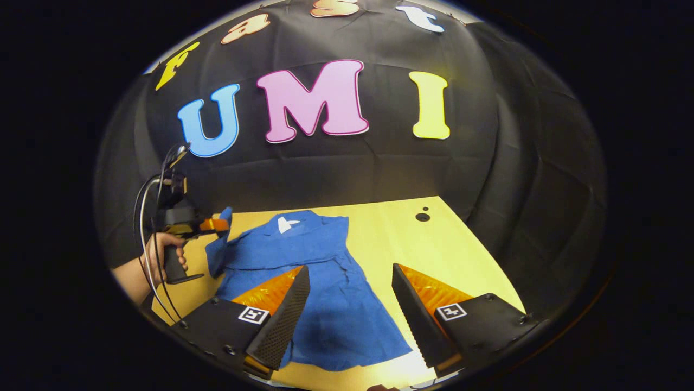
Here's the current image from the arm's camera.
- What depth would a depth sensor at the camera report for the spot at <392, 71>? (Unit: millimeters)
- 392 mm
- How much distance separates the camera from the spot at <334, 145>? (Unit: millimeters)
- 558 mm
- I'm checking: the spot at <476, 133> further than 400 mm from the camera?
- yes
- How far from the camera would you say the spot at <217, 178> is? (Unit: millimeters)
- 600 mm
